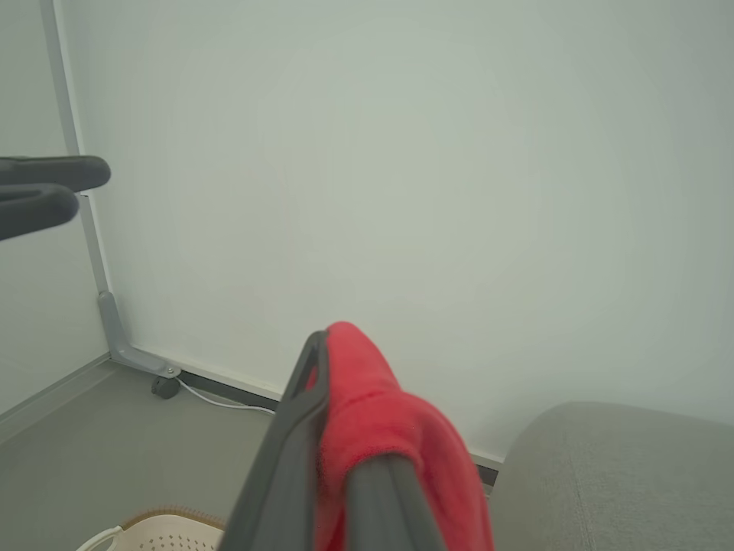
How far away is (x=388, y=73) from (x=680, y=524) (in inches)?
24.46

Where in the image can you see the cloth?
[373,414]

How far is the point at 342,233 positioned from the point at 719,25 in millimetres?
541

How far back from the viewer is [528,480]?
45.8 centimetres

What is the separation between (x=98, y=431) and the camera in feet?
2.540

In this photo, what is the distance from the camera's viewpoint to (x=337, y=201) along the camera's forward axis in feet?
2.213

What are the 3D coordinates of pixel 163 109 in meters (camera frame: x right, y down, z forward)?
(-0.391, -0.318, 0.707)

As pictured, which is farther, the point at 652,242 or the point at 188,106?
the point at 188,106

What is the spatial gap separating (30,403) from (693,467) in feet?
3.755

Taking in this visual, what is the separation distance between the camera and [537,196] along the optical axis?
0.584m

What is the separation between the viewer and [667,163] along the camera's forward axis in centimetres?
52.8

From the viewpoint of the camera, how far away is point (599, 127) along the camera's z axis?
0.535m

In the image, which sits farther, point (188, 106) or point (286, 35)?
point (188, 106)

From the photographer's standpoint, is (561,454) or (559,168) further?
(559,168)

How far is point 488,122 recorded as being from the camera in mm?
569

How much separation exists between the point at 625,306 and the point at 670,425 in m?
0.192

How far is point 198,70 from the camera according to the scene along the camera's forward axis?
2.172 ft

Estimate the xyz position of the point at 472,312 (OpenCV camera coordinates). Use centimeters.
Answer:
(18.1, 6.5, 67.4)
